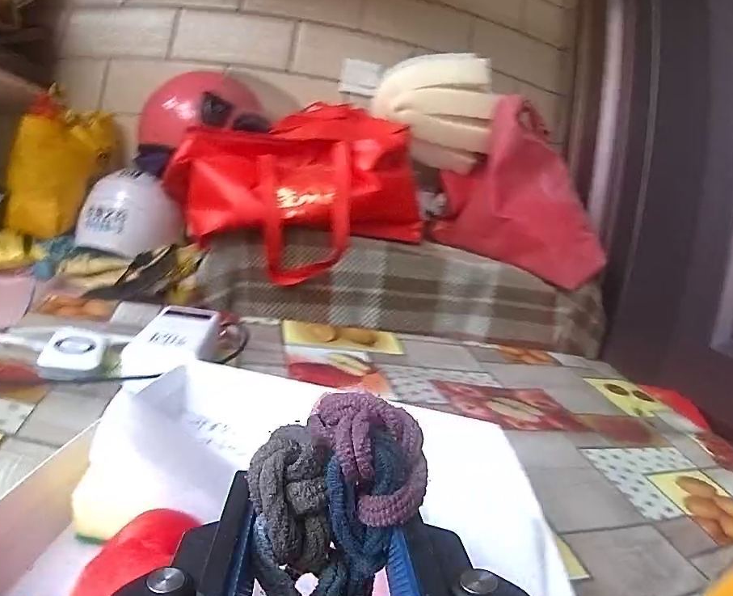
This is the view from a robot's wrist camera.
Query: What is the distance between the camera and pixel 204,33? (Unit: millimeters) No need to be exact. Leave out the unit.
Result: 977
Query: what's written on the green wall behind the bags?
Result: The wall behind the bags is beige brick or tile, not green, and no writing shows on it.
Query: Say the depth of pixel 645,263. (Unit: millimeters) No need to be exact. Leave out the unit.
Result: 886
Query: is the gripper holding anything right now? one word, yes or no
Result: Yes
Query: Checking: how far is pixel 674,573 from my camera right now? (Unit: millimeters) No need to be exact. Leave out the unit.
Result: 258
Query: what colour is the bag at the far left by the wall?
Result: yellow
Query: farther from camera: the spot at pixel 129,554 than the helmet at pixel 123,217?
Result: no
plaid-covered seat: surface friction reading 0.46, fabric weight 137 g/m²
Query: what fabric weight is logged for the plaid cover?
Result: 137 g/m²
